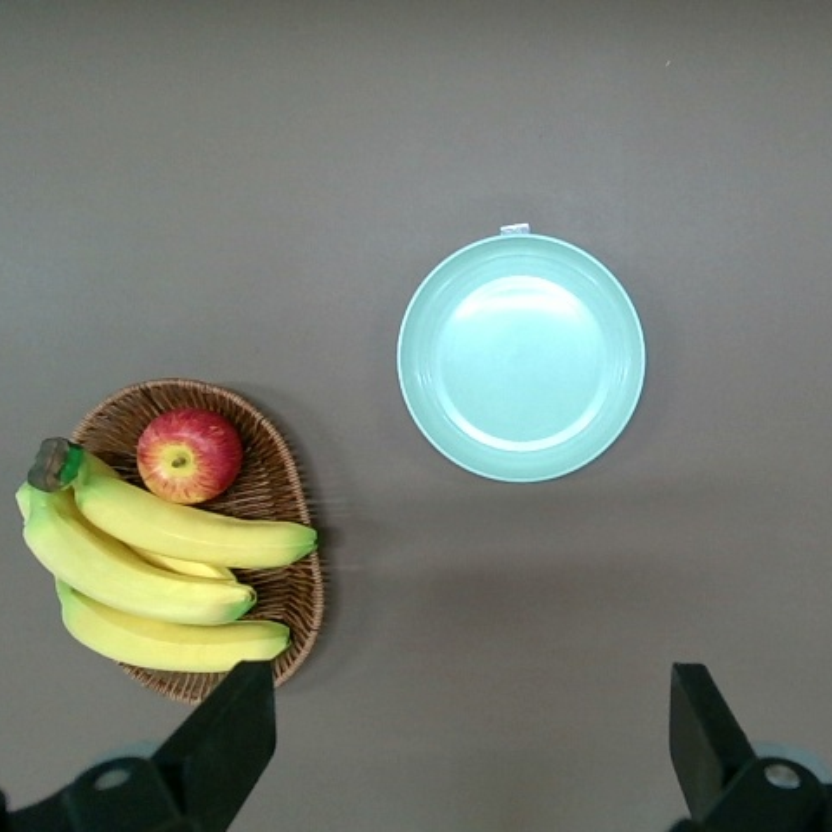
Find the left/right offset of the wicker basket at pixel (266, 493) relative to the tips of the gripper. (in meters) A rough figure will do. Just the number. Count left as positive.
+0.20
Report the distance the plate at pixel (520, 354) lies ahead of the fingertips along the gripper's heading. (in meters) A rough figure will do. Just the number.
0.39
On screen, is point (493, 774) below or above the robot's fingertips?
below
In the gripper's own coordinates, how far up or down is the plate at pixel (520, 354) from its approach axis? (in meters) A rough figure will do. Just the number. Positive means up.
+0.08
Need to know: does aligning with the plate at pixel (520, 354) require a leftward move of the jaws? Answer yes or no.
no
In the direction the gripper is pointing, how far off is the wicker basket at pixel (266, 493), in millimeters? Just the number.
395
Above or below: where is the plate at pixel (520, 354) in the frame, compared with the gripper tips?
above
